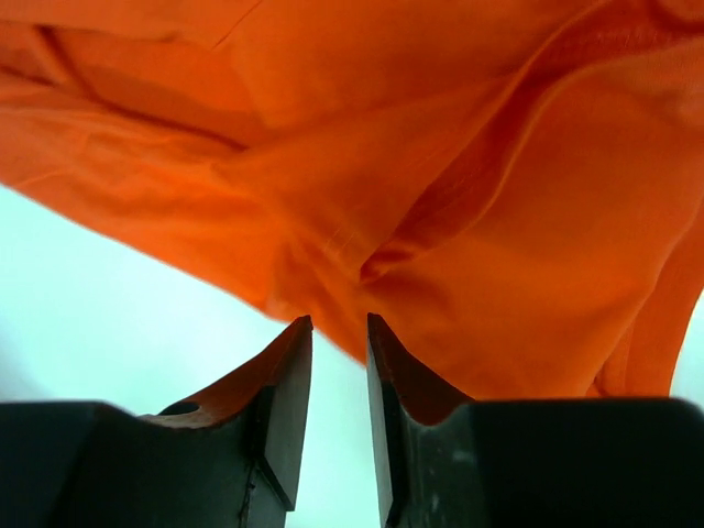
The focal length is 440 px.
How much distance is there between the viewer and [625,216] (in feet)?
0.439

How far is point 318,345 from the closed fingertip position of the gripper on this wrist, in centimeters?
10.7

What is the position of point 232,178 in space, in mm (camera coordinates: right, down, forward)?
(-51, -37, 184)

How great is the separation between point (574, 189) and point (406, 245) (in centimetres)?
6.1

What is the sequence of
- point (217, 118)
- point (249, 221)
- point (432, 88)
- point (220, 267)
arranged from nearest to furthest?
point (432, 88), point (217, 118), point (249, 221), point (220, 267)

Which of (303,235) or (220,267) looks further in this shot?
(220,267)

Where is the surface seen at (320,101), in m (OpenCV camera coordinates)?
(-0.013, -0.063, 0.164)

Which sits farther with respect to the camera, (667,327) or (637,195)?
(667,327)

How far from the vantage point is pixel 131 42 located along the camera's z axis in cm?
19.9

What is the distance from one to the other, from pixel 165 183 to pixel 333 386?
0.151 meters

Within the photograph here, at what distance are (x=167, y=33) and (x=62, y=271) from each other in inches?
9.58

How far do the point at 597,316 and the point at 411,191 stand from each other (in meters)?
0.080

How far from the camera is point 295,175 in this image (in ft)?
0.568

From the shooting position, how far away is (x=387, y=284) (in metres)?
0.186

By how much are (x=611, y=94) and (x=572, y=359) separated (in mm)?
93

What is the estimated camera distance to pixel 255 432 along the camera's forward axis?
0.067m

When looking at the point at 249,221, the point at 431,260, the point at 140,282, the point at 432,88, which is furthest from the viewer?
the point at 140,282

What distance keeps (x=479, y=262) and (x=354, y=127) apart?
6.9 centimetres

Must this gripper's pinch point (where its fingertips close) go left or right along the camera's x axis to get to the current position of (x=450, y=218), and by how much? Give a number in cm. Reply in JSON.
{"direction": "right", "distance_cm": 4.0}

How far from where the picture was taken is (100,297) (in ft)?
1.095

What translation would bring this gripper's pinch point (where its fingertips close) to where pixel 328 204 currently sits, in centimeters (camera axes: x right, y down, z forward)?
(-0.5, -4.4, 2.3)

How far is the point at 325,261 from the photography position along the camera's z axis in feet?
0.628

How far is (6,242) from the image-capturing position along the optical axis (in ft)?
1.174

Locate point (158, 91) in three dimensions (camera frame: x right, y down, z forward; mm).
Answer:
(-93, -84, 206)

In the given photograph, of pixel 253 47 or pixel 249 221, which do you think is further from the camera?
pixel 249 221

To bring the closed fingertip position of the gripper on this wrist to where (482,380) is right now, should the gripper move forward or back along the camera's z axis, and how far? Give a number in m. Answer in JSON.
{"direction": "forward", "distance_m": 0.032}

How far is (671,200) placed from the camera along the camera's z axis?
0.127 m
